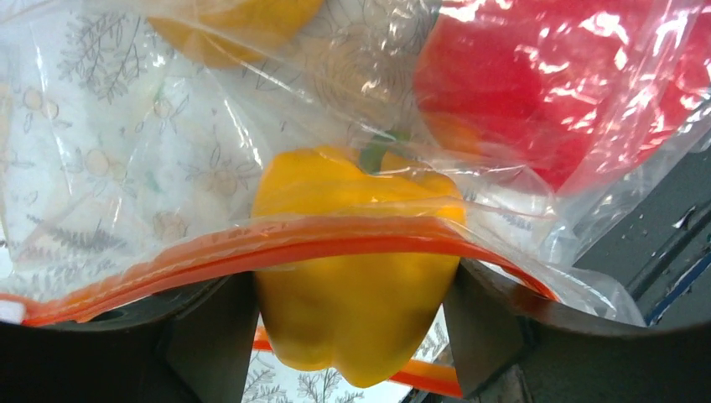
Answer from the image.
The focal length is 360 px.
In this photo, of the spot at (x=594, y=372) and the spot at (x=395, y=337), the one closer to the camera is the spot at (x=594, y=372).
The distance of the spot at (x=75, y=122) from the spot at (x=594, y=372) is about 0.206 m.
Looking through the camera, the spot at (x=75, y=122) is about 0.163 m away.
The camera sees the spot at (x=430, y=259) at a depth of 0.107 m.
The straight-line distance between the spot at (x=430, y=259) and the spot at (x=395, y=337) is 0.029 m.
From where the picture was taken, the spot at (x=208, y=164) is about 0.166 m away.
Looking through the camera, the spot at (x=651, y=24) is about 0.136 m away.
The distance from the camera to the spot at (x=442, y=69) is 0.145 m.
